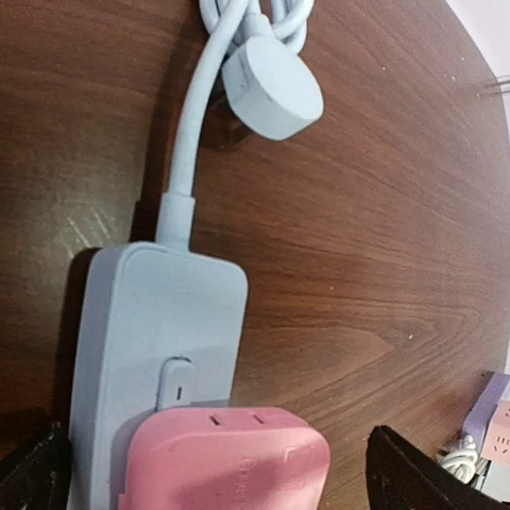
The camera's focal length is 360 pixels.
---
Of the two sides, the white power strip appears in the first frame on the left.
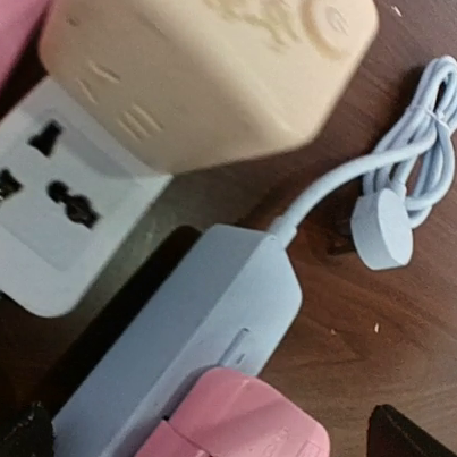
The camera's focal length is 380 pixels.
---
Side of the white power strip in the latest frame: left.
